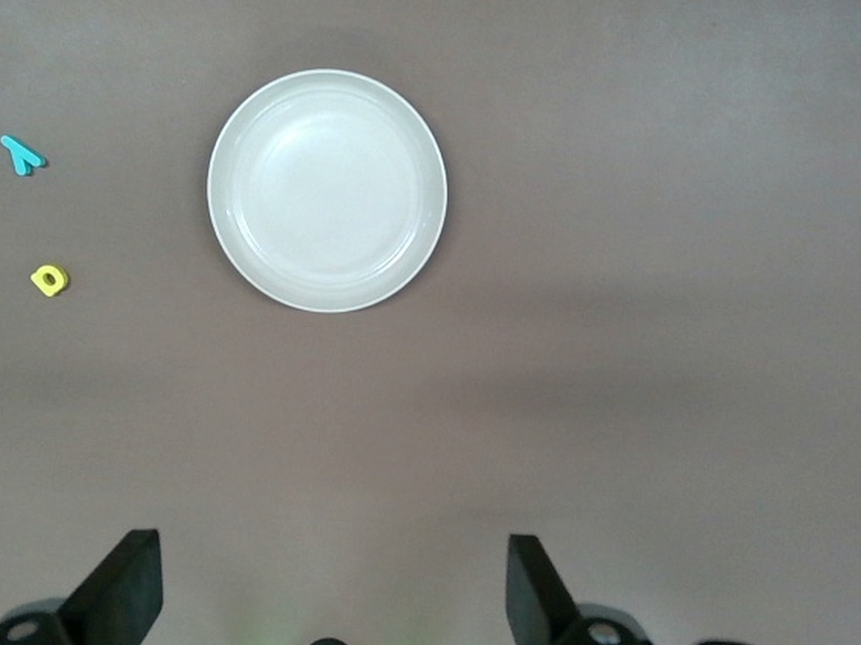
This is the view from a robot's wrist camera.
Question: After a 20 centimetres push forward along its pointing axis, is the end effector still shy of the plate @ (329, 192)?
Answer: Yes

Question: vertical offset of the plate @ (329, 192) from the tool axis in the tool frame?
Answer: Up by 14.0 centimetres

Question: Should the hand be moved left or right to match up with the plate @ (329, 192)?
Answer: Left

